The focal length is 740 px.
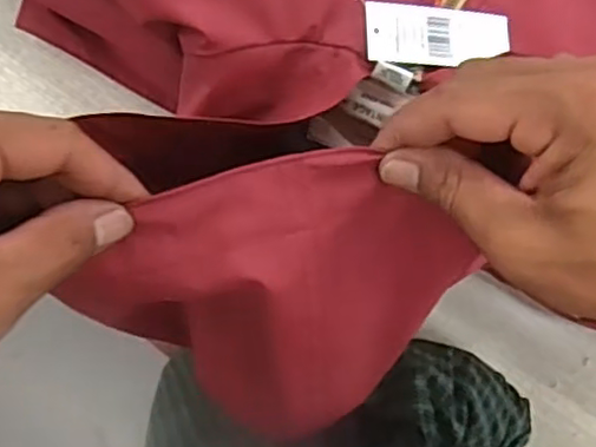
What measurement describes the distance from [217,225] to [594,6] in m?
0.259

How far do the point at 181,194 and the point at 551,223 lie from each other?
0.425ft

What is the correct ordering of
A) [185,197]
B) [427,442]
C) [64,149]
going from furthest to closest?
[427,442]
[185,197]
[64,149]

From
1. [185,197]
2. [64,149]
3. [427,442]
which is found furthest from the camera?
[427,442]

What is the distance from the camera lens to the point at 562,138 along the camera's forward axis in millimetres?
218

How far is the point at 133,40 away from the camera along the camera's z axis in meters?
0.458

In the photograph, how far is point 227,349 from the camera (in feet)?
1.164

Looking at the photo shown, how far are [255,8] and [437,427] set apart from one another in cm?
24.1

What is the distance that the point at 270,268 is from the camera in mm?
272

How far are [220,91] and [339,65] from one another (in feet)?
0.213

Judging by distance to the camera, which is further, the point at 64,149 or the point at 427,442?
the point at 427,442

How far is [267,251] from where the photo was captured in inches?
10.70

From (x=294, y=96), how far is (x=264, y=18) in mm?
44

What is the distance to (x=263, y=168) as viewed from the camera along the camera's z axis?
267mm

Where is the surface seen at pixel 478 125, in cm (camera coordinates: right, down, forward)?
(5.9, -3.2, 23.7)

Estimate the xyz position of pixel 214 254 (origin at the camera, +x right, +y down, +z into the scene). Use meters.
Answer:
(-0.030, 0.011, 0.273)

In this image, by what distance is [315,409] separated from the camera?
0.334m

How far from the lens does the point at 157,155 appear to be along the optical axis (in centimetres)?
37.6

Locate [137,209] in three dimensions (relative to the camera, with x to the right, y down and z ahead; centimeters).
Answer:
(-5.6, -0.5, 27.1)

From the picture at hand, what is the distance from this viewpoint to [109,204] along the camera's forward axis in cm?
26.4

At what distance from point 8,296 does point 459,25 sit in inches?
10.59
